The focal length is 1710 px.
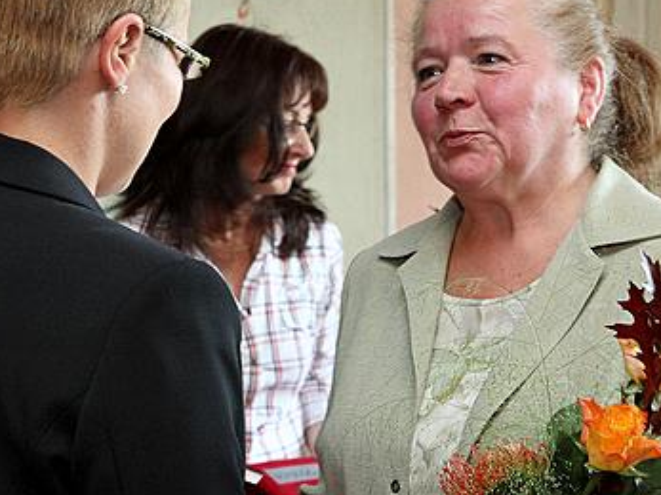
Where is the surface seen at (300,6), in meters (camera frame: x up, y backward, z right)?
(0.63, -4.51, -0.08)

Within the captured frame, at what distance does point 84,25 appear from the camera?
1.43m

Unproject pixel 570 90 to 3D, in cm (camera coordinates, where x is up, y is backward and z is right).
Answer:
(19, -210, 30)

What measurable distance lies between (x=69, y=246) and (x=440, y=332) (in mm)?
800

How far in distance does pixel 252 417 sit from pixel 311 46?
120cm

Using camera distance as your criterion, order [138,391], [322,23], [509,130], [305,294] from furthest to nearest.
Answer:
[322,23], [305,294], [509,130], [138,391]

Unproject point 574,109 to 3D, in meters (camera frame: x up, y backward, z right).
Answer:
(0.17, -2.10, 0.30)

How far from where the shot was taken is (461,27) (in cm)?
209

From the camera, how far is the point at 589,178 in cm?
212

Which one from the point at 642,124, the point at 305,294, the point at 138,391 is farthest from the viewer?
the point at 305,294

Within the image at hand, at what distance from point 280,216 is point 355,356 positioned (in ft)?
5.92

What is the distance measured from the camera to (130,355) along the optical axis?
1.29 meters

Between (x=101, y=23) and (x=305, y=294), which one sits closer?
(x=101, y=23)

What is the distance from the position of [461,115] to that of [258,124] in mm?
1736

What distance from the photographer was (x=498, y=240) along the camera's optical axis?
211cm

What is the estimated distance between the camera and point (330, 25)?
4569mm

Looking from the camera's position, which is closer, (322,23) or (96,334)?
(96,334)

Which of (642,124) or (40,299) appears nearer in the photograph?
(40,299)

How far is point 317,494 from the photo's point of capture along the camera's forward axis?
2171mm

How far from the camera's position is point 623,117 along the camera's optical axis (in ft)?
8.36

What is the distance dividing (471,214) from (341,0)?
8.24ft

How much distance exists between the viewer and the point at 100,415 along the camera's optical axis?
128cm

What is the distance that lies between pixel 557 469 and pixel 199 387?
17.5 inches
